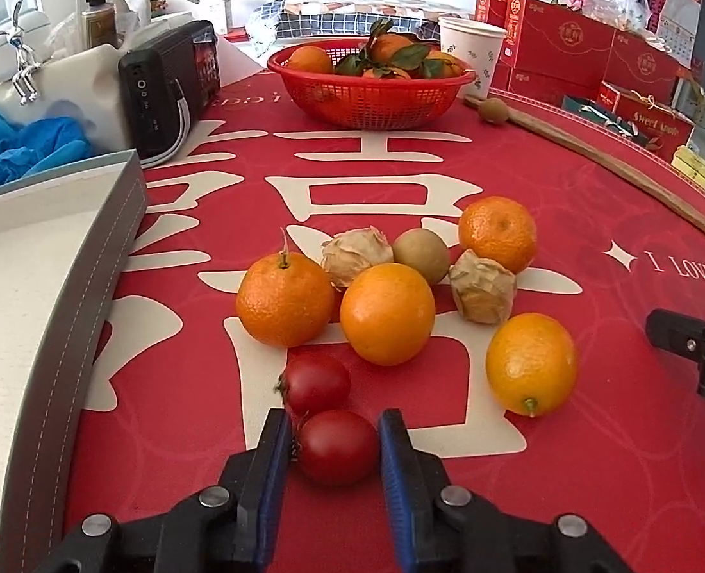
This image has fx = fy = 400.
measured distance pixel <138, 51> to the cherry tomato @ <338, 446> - 0.268 m
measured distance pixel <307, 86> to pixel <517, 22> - 1.267 m
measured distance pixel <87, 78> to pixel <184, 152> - 0.098 m
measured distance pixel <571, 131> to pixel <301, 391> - 0.392 m
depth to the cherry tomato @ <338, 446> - 0.103 m
